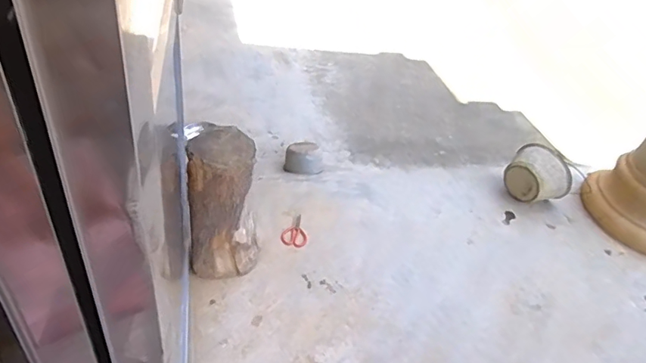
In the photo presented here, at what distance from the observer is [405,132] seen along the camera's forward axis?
9.087ft

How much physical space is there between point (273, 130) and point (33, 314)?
1.68 metres

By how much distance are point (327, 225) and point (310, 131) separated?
0.89m

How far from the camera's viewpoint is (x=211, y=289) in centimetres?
157.5

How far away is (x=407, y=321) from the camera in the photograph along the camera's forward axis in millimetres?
1608

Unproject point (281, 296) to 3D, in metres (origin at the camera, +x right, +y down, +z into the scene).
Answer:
(-0.144, 0.402, 1.608)

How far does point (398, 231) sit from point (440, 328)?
461mm

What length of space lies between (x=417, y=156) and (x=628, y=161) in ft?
3.30

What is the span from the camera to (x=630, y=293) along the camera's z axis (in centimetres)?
184.5

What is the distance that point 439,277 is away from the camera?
5.845 ft

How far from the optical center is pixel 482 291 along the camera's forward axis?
175.0 cm

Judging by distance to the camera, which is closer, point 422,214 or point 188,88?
point 422,214

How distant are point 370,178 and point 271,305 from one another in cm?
91.9

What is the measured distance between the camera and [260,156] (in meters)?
2.36

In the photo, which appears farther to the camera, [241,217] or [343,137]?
[343,137]

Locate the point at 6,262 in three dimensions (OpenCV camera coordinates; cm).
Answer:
(-65.5, 16.7, 95.4)

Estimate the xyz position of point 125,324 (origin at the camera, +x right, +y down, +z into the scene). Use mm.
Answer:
(-543, 394, 1266)

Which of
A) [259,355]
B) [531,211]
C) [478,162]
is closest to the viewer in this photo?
[259,355]

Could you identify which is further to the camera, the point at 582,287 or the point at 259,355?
the point at 582,287

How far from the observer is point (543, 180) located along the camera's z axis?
2078 mm

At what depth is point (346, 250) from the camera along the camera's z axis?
71.95 inches

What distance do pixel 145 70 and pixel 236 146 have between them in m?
0.89

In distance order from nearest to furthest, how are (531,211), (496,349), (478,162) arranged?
(496,349)
(531,211)
(478,162)
